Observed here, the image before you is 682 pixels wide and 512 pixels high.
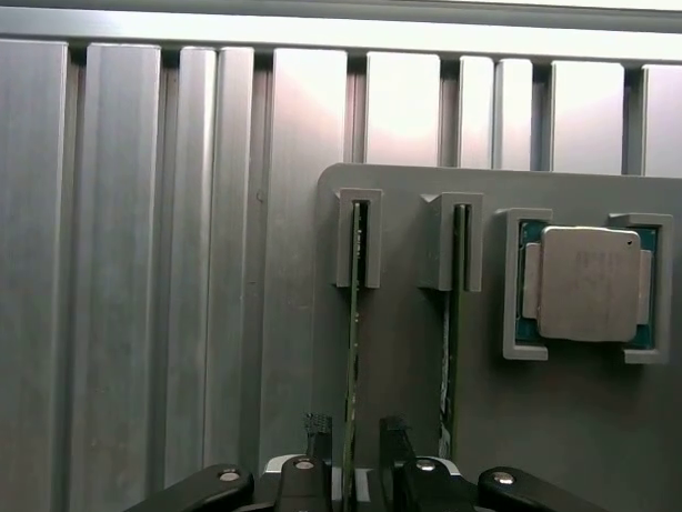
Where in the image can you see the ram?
(357, 327)

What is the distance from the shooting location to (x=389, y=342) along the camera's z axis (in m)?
0.177

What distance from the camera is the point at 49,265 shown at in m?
0.181

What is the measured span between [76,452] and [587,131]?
257 mm

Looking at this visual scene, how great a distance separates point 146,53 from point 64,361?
0.136 m

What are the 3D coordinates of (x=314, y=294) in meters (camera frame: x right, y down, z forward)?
(-0.011, 0.016, 0.181)

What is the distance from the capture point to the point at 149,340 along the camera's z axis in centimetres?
18.2

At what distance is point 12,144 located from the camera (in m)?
0.182

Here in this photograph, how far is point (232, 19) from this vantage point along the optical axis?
18.8 cm

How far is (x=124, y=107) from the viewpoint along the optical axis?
0.184 m

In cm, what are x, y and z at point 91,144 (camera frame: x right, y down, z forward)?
(-10.6, -4.7, 18.4)

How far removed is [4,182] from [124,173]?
0.167 feet

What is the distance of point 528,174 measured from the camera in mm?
182

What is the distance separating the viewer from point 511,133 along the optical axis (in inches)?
7.43

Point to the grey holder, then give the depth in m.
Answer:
(402, 360), 0.177 m

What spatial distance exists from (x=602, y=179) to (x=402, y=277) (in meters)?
0.093
